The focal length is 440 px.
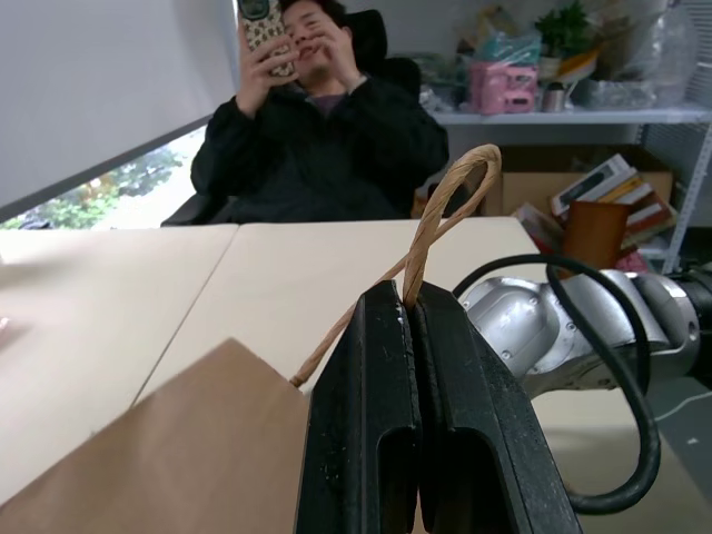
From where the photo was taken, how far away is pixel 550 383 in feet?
0.737

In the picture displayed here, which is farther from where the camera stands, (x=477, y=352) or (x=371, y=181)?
(x=371, y=181)

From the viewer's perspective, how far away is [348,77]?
816mm

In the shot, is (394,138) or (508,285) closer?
(508,285)

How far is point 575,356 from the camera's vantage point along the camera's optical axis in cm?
21.3

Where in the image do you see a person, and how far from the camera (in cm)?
[324, 124], 92.6 cm

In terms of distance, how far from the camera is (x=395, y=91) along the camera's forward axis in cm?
83.7

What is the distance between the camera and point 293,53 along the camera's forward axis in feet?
2.525

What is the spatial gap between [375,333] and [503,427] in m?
0.025

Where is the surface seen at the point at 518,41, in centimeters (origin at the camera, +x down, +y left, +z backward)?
(-70.3, -50.4, -134.9)

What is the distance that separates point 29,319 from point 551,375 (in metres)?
0.510

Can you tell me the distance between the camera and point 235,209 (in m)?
0.951

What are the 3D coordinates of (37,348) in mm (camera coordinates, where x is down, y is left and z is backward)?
(78, 308, -423)

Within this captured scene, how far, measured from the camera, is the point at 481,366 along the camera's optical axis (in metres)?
0.068

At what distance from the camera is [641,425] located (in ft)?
0.590

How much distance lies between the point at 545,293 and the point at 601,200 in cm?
139.0

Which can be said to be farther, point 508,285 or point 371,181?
point 371,181

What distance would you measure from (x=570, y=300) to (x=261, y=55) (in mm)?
721
